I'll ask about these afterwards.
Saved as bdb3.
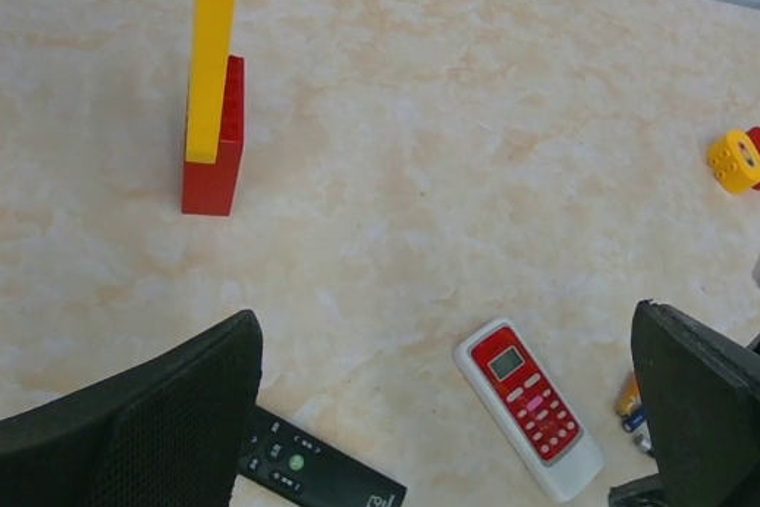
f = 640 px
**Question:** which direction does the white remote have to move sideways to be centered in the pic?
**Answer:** Left.

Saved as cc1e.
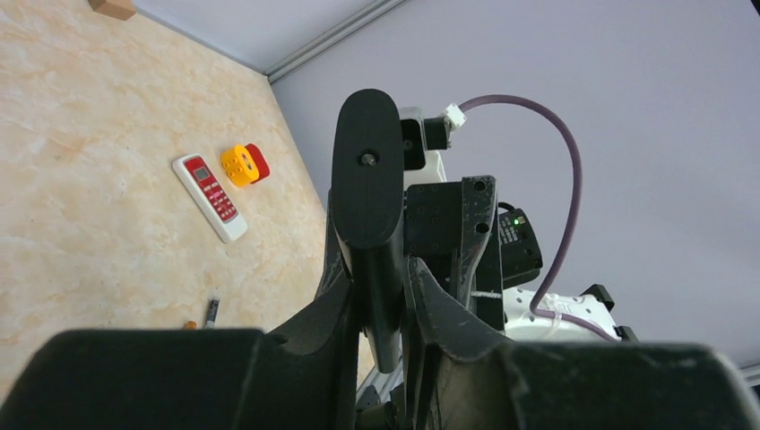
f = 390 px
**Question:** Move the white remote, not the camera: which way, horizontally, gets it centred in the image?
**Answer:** Right.

